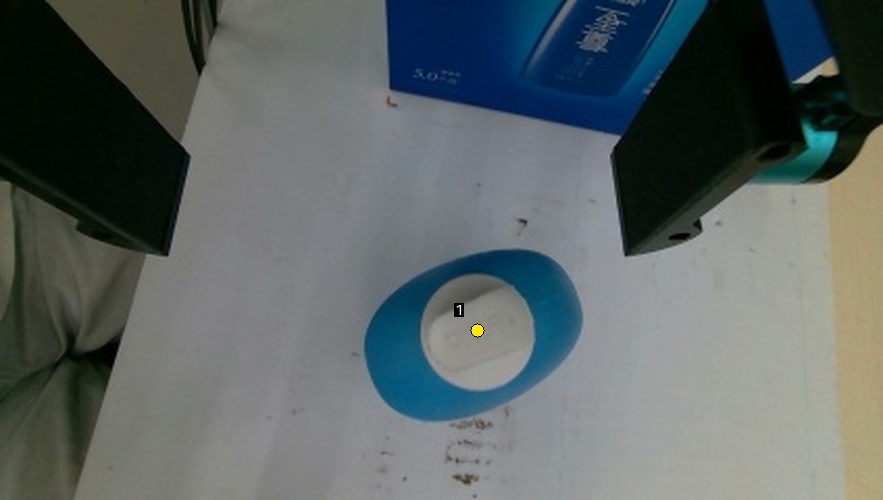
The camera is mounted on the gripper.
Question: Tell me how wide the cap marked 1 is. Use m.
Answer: approximately 0.032 m

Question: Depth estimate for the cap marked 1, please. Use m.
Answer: approximately 0.119 m

